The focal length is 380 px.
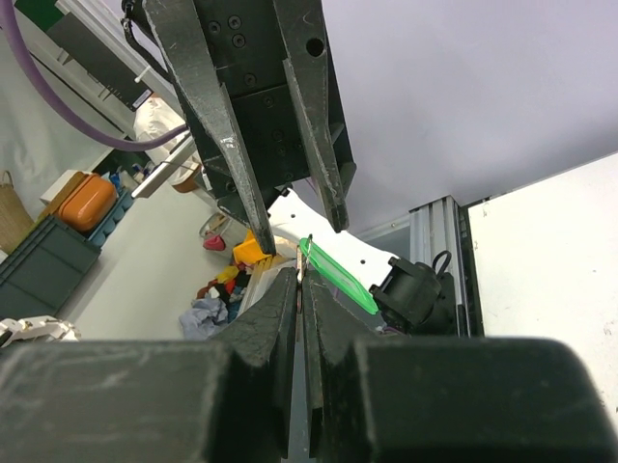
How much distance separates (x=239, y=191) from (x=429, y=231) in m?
0.639

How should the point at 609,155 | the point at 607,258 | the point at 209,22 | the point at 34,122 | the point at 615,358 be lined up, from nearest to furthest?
the point at 209,22 → the point at 615,358 → the point at 607,258 → the point at 609,155 → the point at 34,122

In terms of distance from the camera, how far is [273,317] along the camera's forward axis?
0.093 m

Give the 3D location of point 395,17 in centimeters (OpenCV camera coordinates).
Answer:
(12.6, -30.2, 53.6)

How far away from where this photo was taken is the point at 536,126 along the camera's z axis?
60.8cm

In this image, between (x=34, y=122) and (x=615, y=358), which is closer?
(x=615, y=358)

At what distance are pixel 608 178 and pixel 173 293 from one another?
2.400 m

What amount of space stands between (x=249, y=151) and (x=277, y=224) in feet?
1.159

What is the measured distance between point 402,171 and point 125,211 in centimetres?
221.1

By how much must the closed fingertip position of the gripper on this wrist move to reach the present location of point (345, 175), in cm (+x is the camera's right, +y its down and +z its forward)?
(2.2, -4.6, 4.1)

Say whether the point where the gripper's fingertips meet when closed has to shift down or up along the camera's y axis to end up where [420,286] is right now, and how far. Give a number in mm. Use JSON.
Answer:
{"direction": "down", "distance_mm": 55}

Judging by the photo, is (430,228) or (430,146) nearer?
(430,146)

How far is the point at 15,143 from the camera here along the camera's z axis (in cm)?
237.9

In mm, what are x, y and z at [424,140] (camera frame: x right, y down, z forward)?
(207, -158, 668)

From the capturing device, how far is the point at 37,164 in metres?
2.426

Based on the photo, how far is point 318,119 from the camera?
15.1cm

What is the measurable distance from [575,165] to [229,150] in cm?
69.2

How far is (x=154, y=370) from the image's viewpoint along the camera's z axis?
3.2 cm

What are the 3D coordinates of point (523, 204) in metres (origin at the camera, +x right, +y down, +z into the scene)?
(0.357, -0.042, 0.622)

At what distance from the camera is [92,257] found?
2094 mm

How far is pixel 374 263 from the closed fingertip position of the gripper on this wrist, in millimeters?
375

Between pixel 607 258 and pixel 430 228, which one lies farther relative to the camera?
pixel 430 228

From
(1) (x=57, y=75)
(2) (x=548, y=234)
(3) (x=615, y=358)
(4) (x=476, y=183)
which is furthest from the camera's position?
(1) (x=57, y=75)

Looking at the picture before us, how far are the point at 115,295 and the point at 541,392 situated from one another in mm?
2489

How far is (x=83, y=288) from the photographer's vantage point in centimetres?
209.5

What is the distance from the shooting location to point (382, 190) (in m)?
0.770

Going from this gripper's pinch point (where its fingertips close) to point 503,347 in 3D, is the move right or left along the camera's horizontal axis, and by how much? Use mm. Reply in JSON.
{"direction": "right", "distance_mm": 20}
